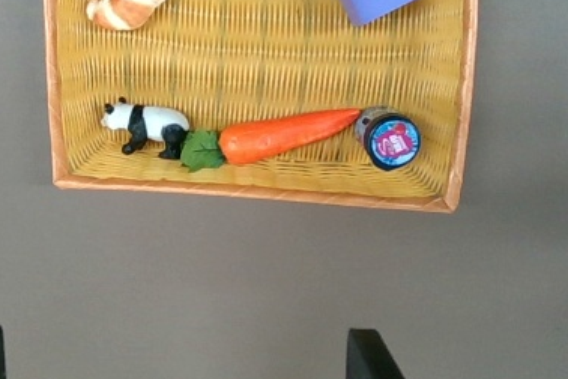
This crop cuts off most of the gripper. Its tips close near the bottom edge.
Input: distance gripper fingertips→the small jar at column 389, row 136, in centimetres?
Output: 40 cm
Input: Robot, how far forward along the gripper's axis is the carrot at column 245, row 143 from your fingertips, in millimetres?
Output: 428 mm
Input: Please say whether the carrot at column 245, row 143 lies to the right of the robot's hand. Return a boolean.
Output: true
